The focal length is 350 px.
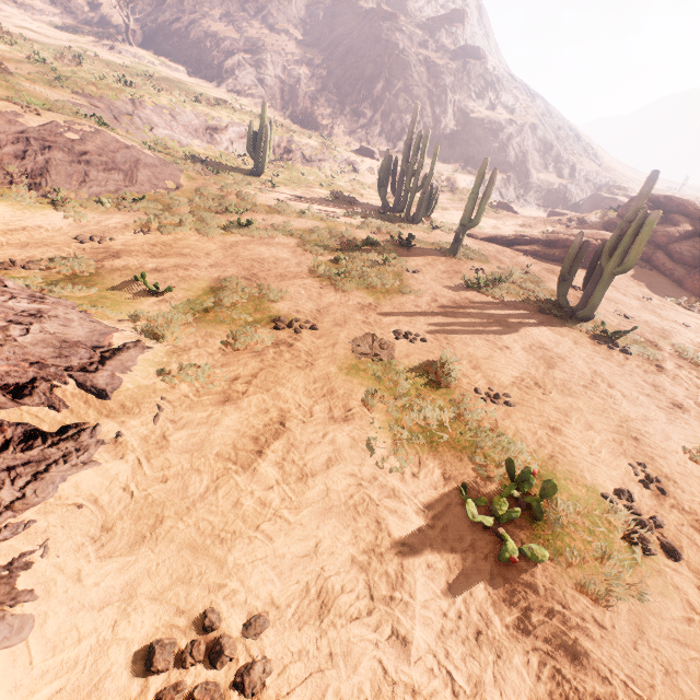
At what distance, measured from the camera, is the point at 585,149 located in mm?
59094

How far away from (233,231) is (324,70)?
53066mm

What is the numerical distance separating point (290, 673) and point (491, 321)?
8.11m

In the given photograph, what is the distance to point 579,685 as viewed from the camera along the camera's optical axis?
8.61 ft

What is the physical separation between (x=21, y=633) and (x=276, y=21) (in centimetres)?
7806

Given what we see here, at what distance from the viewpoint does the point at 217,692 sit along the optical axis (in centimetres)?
221

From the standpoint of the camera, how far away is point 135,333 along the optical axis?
523 centimetres

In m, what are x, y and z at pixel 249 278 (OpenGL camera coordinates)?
(-2.41, 1.73, -8.43)

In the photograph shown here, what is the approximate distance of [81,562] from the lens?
260cm

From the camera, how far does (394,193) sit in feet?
71.7

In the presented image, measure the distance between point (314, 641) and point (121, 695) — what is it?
1.22m

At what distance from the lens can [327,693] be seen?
2.36m

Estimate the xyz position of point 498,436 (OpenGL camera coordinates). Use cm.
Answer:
(202, -118, -477)

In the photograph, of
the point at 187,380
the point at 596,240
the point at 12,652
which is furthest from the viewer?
the point at 596,240

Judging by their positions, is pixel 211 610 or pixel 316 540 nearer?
pixel 211 610

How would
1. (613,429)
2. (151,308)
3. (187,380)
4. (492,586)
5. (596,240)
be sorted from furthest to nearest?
(596,240) > (151,308) > (613,429) > (187,380) > (492,586)

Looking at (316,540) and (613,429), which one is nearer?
(316,540)

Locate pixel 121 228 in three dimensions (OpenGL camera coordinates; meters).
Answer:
(-6.60, 3.53, -10.13)

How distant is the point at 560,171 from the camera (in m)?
45.4

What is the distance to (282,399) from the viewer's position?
488 cm

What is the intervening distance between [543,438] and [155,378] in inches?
213

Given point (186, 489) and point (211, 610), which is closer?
point (211, 610)

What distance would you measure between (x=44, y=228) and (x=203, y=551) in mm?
10194
